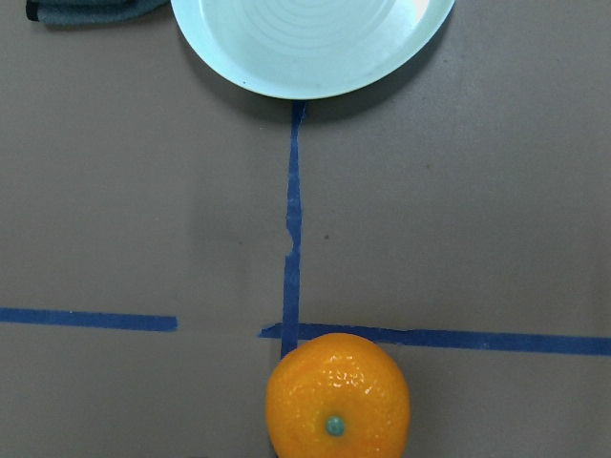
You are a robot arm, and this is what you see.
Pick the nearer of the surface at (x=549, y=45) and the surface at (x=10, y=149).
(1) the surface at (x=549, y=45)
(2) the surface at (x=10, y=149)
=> 1
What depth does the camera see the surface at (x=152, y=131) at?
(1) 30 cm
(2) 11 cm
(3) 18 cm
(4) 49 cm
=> 1
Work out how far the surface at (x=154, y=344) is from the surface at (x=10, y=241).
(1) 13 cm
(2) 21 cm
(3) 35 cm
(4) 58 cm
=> 1
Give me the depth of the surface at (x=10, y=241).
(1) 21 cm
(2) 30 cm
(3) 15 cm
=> 2
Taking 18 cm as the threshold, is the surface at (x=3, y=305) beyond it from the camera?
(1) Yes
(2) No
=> 1
